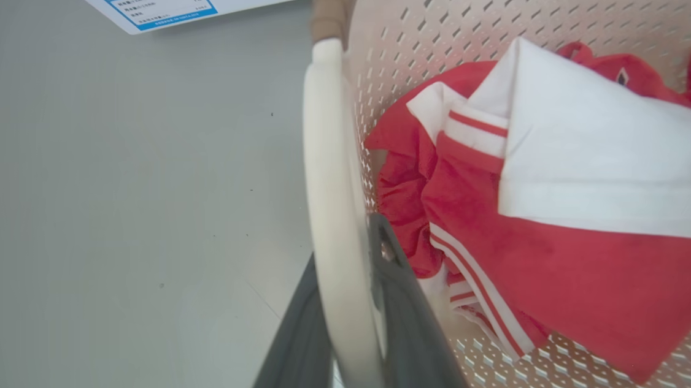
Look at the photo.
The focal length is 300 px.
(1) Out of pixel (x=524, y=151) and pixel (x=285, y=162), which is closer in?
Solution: pixel (x=524, y=151)
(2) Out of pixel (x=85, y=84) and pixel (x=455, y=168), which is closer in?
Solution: pixel (x=455, y=168)
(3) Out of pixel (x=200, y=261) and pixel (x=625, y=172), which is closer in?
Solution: pixel (x=625, y=172)
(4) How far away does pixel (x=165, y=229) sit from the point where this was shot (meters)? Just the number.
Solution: 0.232
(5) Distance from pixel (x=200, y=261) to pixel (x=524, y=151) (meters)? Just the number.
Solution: 0.224
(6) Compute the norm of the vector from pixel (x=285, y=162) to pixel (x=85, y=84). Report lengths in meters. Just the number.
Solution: 0.173
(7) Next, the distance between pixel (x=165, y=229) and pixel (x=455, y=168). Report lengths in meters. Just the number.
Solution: 0.212
